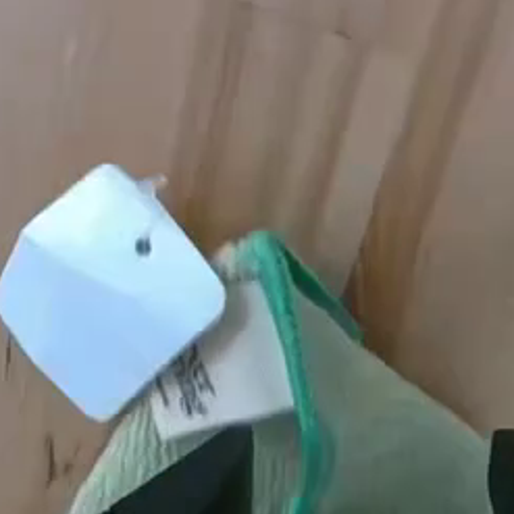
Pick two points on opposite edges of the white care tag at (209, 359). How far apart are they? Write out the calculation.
Real size ≈ 2.0 cm
Opposite edges: (167, 368), (279, 345)
Size in pixels = √((279 − 167)² + (368 − 345)²) = 114 px
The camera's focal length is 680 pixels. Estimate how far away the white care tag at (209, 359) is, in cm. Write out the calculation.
Distance = focal length × real size ÷ size in pixels = 680 × 2.0 ÷ 114 = 11.9 cm
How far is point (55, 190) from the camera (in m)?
0.126
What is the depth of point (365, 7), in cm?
11.5
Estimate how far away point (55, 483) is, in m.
0.150
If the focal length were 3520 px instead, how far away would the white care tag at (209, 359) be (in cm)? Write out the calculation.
Distance = focal length × real size ÷ size in pixels = 3520 × 2.0 ÷ 114 = 61.8 cm
